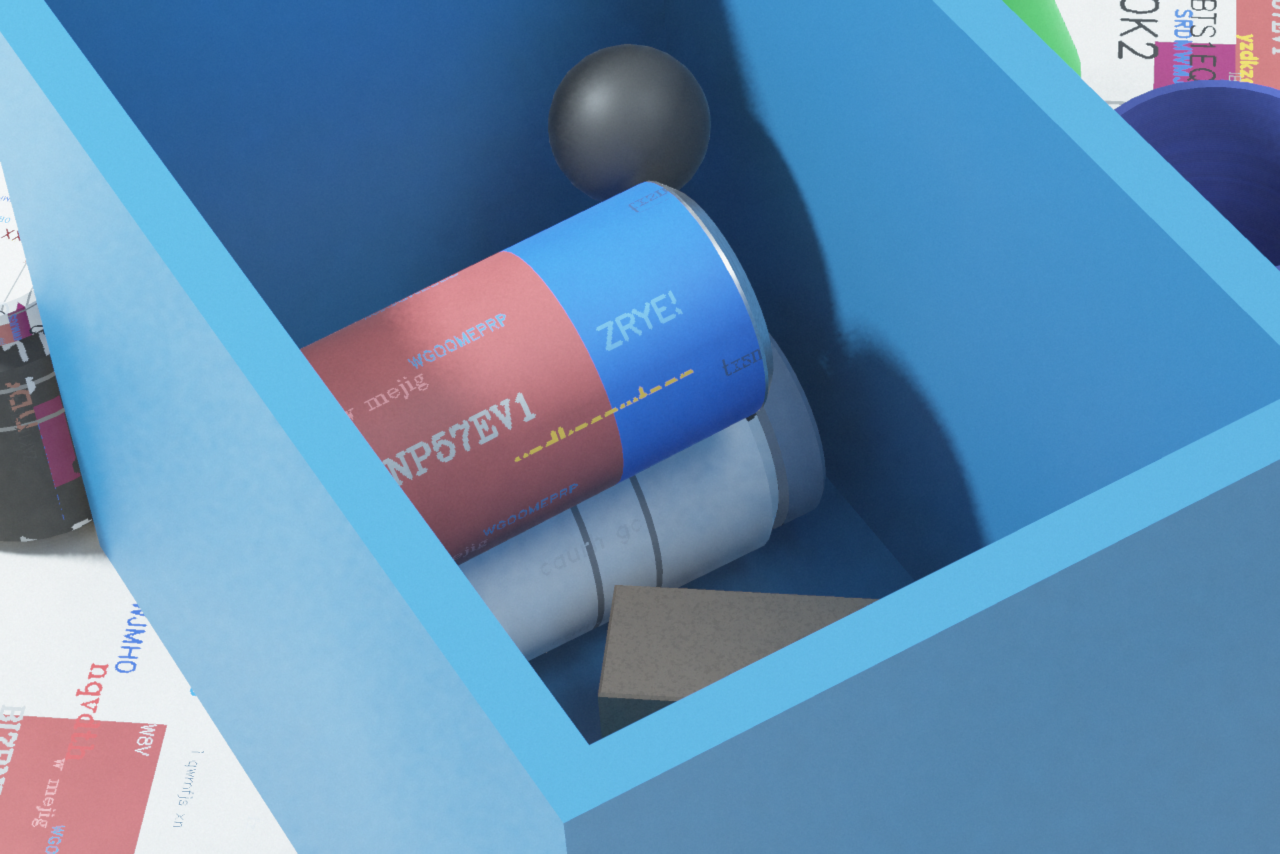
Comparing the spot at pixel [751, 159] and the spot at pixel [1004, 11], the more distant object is the spot at pixel [751, 159].
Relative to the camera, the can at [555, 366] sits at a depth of 85.8 cm.
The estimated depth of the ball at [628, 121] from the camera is 90.2 cm.
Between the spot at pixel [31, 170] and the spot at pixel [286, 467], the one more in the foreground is the spot at pixel [286, 467].
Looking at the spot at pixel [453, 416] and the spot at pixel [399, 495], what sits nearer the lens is the spot at pixel [399, 495].
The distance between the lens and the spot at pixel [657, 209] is 88.1 cm.
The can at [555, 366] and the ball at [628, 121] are 8.0 cm apart.
